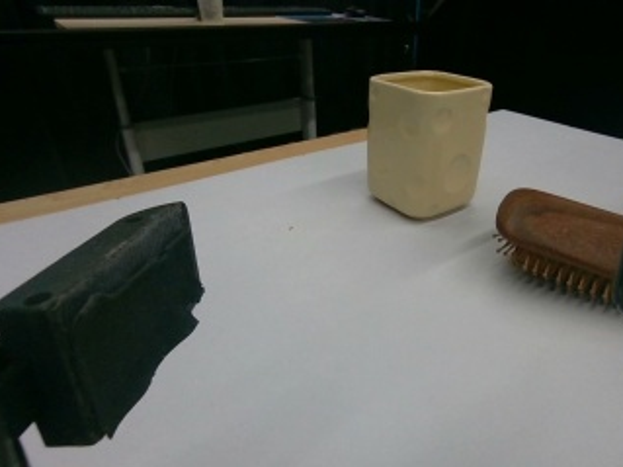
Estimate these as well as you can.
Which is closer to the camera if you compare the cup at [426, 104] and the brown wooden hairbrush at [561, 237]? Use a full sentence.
Measured from the camera, the closer of the cup at [426, 104] and the brown wooden hairbrush at [561, 237] is the brown wooden hairbrush.
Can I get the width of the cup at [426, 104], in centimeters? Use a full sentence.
The breadth of the cup at [426, 104] is about 9.7 centimeters.
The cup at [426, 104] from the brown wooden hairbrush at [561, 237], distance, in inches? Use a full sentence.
The brown wooden hairbrush at [561, 237] lies at a distance from the cup at [426, 104] of about 5.3 inches.
